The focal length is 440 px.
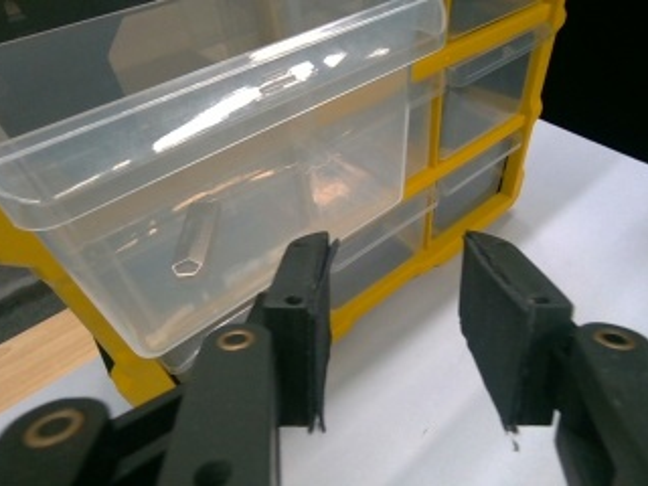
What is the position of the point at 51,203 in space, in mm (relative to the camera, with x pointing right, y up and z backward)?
(-50, 7, -83)

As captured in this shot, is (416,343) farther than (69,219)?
Yes

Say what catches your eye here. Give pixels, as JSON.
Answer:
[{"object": "open drawer", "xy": [215, 165]}]

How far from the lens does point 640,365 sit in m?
0.059

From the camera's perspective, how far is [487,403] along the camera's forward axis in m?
0.329

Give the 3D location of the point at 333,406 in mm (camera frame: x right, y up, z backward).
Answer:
(7, -127, -342)

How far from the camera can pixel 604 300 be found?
0.381m

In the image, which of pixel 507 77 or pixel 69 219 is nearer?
pixel 69 219

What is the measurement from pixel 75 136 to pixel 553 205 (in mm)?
494

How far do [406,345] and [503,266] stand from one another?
0.989 ft

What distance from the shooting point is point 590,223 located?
1.469ft

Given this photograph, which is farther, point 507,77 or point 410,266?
point 410,266

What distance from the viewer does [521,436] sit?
30.9 centimetres

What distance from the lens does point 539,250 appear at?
16.96 inches

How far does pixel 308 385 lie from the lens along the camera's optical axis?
7.8cm

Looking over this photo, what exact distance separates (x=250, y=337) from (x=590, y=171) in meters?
0.557

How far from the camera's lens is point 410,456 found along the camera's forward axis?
1.014 feet
